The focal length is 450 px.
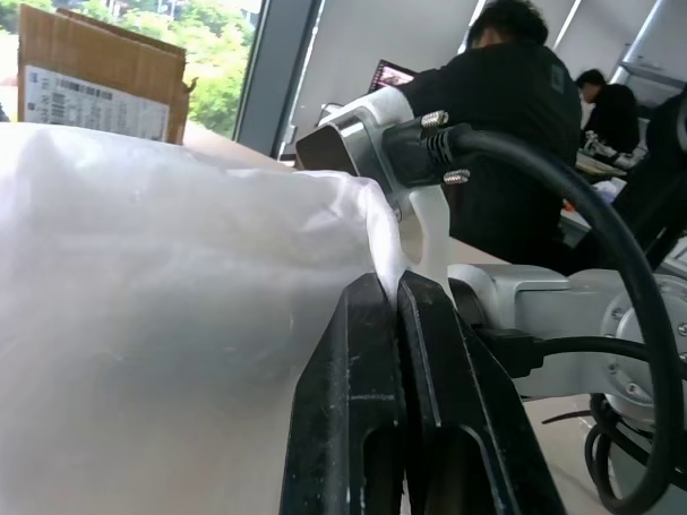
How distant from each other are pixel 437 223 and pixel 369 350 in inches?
3.81

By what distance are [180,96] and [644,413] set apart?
432 millimetres

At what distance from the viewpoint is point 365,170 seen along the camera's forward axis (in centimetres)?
14.7

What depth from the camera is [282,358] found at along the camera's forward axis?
0.320 feet

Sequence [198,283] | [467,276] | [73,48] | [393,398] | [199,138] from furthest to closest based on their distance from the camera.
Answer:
1. [199,138]
2. [73,48]
3. [467,276]
4. [198,283]
5. [393,398]

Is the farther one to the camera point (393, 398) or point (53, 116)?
point (53, 116)

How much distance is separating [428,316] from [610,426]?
0.741 ft

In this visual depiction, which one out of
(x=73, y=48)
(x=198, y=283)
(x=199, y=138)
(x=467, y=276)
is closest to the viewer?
(x=198, y=283)

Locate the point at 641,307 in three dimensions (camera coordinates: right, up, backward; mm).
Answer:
(68, -11, -101)

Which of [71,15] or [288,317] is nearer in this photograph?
[288,317]

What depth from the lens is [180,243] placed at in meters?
0.096

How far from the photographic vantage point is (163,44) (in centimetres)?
44.3

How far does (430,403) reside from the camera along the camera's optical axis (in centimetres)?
5.8

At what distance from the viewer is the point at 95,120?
40.4 centimetres

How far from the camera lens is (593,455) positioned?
25.8 centimetres

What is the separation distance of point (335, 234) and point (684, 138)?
1026 millimetres

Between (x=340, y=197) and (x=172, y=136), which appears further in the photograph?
(x=172, y=136)

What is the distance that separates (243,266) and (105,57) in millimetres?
377

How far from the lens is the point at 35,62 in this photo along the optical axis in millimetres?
374

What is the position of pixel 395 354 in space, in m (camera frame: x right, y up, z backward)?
(0.008, -0.014, -0.066)

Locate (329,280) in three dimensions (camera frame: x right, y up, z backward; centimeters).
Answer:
(-0.3, -0.5, -10.3)

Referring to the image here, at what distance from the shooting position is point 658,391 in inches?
4.25
